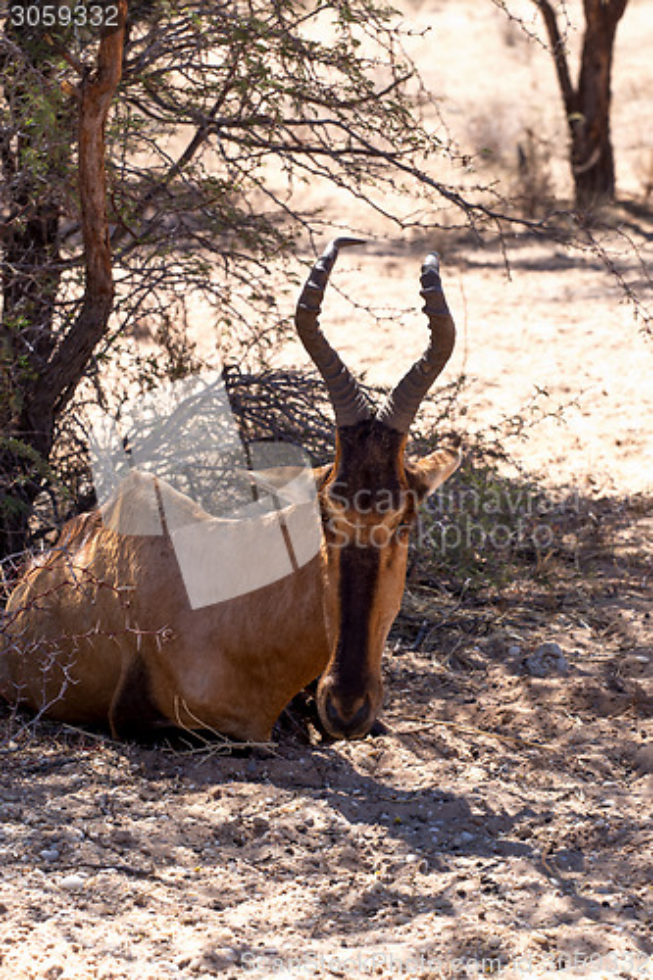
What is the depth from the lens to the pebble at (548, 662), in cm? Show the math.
Edges: (523, 664), (568, 664)
Physical span across the line of sight: about 21.9 cm
Span in the image = 568 - 523 = 45 px
Focal length: about 2400 px
Depth = focal length * physical span / span in the image = 2400 * 21.9 / 45 = 1168.0 cm
